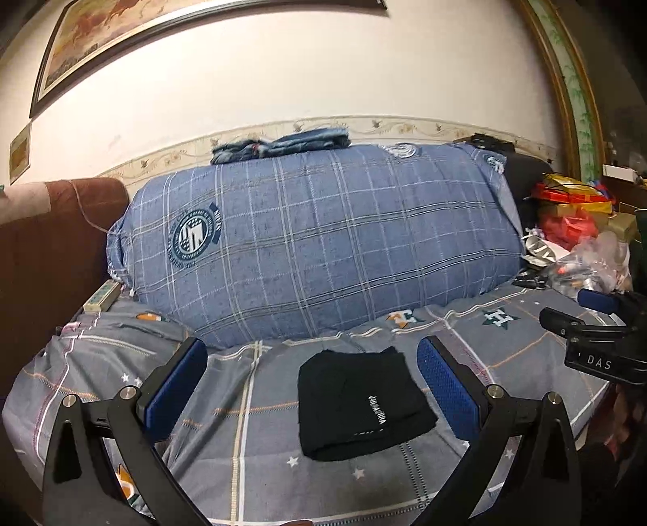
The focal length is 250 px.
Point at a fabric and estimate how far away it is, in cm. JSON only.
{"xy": [299, 245], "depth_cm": 58.1}
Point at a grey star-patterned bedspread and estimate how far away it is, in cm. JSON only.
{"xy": [232, 452], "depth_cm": 27.7}
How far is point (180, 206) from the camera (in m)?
0.564
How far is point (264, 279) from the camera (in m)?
0.569
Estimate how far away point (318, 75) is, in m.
0.731
